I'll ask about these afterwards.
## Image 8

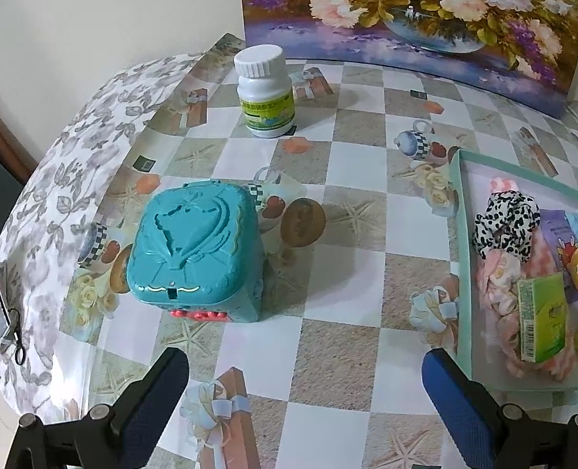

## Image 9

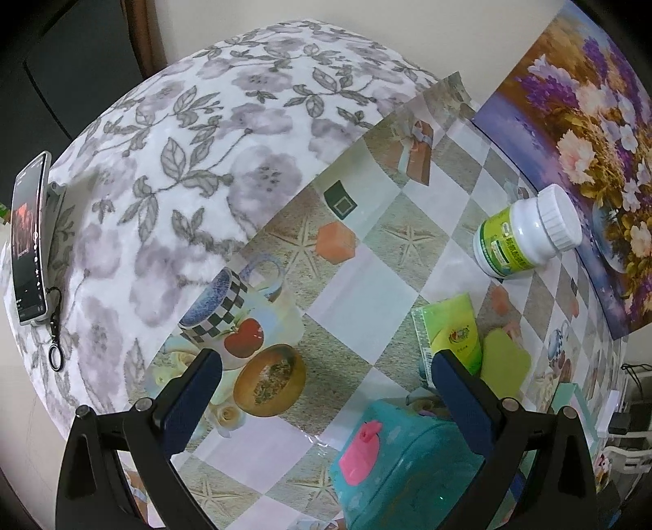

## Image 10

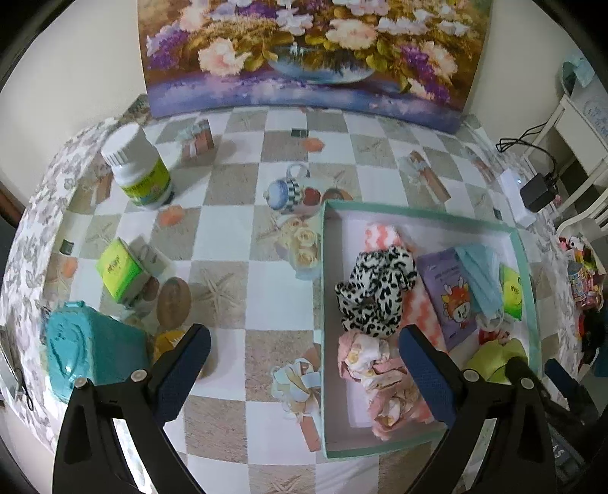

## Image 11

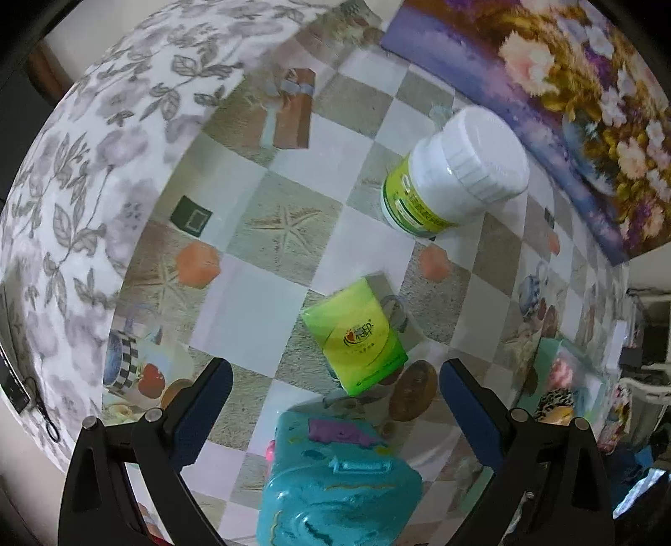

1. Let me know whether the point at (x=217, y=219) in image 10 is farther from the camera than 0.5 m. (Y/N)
N
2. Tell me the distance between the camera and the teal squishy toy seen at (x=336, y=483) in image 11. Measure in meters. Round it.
0.09 m
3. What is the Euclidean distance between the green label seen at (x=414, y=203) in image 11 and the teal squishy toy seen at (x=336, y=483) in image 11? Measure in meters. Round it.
0.15 m
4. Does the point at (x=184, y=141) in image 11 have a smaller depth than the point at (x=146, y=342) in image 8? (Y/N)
Y
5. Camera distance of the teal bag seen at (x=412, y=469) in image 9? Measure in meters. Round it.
0.08 m
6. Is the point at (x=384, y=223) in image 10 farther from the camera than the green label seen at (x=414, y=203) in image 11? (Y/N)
Y
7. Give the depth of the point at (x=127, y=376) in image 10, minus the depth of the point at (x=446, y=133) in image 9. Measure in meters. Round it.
-0.11 m
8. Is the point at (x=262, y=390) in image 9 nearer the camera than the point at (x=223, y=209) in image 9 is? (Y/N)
Y
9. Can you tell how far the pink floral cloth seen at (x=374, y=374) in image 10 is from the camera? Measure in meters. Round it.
0.16 m
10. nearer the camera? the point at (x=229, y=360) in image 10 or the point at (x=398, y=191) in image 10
the point at (x=229, y=360) in image 10
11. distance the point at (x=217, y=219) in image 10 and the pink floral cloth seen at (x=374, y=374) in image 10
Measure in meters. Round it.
0.22 m
